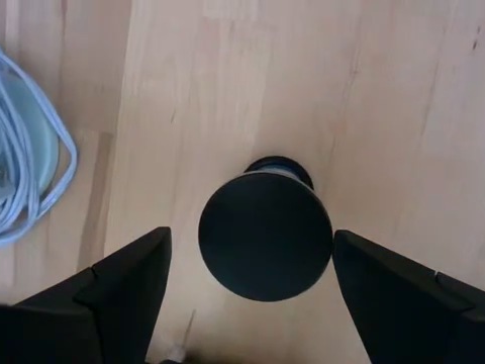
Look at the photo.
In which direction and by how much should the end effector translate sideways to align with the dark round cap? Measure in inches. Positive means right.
0.2
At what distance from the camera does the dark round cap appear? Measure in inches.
4.2
